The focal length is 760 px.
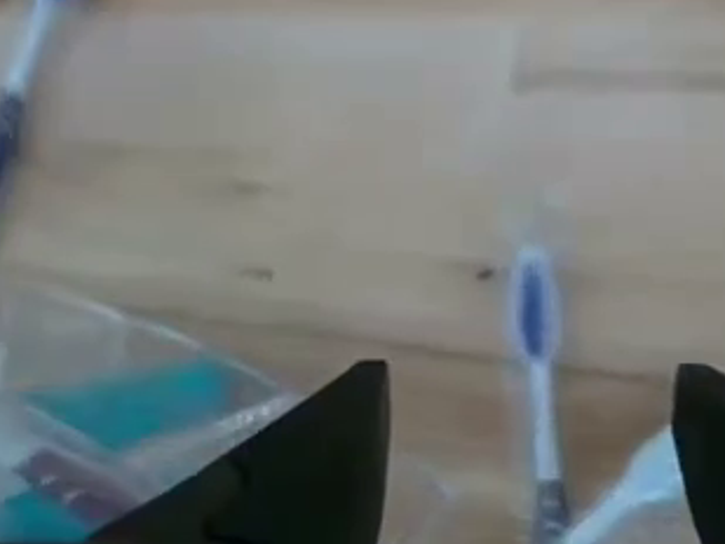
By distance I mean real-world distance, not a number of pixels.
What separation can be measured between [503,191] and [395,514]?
0.101 meters

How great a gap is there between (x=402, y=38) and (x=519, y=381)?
0.342ft

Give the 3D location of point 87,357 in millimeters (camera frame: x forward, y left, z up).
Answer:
(275, 92, -29)

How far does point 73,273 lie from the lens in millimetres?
276

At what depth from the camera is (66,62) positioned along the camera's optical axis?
0.894 ft

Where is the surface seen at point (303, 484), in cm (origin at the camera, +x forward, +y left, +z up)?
(7.2, 0.5, -2.0)

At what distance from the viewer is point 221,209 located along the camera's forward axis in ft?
0.821

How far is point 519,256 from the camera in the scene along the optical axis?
0.210 m

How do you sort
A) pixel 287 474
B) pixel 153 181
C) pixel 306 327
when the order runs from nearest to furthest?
1. pixel 287 474
2. pixel 306 327
3. pixel 153 181

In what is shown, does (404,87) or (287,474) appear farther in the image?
(404,87)

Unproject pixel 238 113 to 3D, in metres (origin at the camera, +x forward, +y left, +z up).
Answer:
(0.246, 0.038, 0.050)

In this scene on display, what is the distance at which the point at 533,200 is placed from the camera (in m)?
0.208

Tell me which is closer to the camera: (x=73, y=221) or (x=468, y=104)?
(x=468, y=104)

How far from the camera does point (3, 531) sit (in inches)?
6.81

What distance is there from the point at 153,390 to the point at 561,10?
0.166 meters

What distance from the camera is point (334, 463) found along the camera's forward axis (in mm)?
79

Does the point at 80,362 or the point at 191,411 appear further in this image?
the point at 80,362

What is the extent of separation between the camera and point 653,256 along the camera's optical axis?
0.640 feet

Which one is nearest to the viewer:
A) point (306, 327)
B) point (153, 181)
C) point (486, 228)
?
point (486, 228)

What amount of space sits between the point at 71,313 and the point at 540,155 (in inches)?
6.70

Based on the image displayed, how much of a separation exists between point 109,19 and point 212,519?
0.772 feet

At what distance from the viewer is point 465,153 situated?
21.6cm

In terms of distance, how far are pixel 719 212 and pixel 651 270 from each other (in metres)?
0.023
